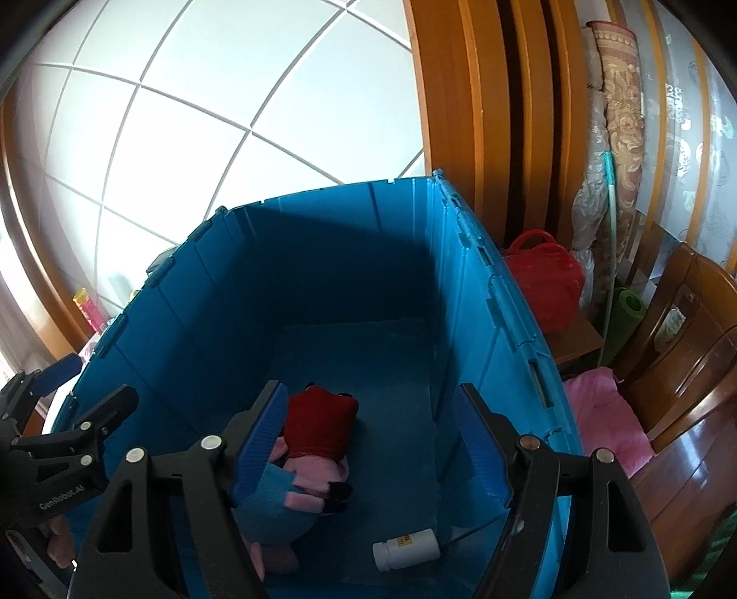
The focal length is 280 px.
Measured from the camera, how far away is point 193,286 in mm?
357

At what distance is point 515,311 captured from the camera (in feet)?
0.519

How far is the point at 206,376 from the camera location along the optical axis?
36.0 cm

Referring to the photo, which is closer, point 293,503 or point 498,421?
point 498,421

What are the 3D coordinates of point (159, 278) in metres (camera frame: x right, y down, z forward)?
(-0.274, -0.044, 0.295)

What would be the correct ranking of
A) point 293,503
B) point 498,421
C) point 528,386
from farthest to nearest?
point 293,503
point 528,386
point 498,421

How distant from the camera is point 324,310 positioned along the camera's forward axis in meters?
0.592

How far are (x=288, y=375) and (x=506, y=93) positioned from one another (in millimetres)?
784

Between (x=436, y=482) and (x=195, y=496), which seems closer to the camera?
(x=195, y=496)

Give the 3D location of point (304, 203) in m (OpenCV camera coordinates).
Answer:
(-0.110, -0.185, 0.456)

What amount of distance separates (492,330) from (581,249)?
35.41 inches

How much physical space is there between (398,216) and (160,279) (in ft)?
1.254

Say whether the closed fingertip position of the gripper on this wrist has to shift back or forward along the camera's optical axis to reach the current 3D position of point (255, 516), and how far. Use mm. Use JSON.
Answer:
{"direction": "forward", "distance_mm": 96}

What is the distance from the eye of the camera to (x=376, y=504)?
0.331 meters

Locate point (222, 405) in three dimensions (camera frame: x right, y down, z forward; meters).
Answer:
(-0.228, 0.146, 0.383)

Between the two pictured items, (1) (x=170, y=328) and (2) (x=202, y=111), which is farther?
(2) (x=202, y=111)

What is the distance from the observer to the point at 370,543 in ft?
0.947

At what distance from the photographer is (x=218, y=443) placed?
7.1cm

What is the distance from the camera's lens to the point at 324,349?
0.558 m

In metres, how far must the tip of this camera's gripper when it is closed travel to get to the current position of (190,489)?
0.091

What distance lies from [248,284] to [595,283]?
114.8 cm

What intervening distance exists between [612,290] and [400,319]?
859 mm

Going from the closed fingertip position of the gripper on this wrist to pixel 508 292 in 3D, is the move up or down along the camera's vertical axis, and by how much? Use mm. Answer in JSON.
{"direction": "up", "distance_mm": 49}

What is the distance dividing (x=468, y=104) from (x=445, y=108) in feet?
0.197

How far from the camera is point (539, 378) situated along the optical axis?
0.122 meters

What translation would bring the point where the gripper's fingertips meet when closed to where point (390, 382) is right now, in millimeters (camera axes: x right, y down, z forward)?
(37, 87, 356)

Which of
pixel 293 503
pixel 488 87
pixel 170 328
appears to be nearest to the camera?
pixel 293 503
